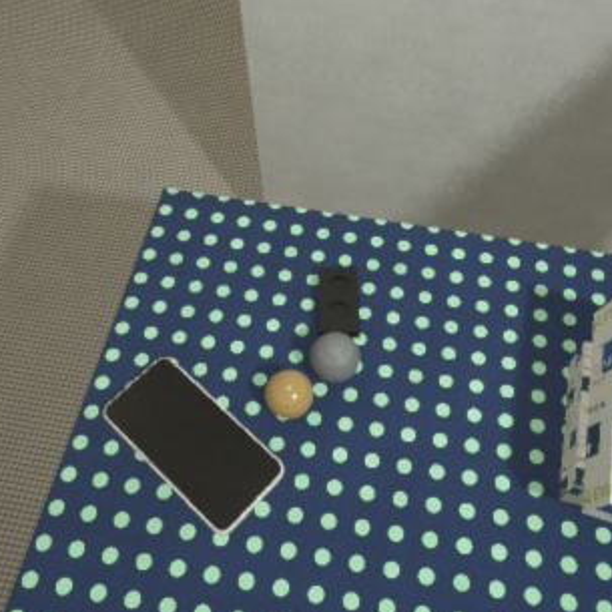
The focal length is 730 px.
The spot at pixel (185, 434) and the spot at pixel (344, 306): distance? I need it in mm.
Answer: 177 mm
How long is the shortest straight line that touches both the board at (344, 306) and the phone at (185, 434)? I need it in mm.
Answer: 103 mm
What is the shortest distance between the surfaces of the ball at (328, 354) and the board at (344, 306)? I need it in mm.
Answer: 8 mm
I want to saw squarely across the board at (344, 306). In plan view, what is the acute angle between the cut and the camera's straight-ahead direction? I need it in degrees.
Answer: 90°
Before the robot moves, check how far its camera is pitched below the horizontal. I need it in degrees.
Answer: 62°
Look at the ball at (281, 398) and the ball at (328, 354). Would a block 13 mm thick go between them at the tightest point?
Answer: No
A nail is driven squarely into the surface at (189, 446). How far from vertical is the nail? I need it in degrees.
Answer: 0°
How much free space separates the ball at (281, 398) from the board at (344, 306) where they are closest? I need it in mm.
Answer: 45 mm
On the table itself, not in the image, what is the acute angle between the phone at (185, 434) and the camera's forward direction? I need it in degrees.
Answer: 44°
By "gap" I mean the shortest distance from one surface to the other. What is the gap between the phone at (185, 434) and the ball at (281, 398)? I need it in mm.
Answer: 24 mm
